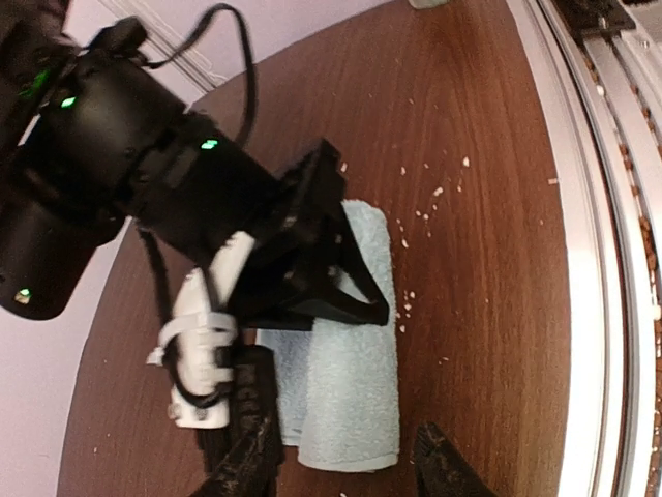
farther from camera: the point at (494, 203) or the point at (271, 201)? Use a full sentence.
Of the point at (494, 203) and the point at (271, 201), the one with the larger depth is the point at (494, 203).
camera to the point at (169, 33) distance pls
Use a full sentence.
Looking through the camera, the point at (169, 33) is about 614 mm away.
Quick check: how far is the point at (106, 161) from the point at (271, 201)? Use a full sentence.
The estimated distance from the point at (271, 201) to the point at (106, 161) is 72 mm.
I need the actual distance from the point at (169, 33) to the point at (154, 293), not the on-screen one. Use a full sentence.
A straight line from the point at (169, 33) to the point at (154, 293) would be 607 mm long.
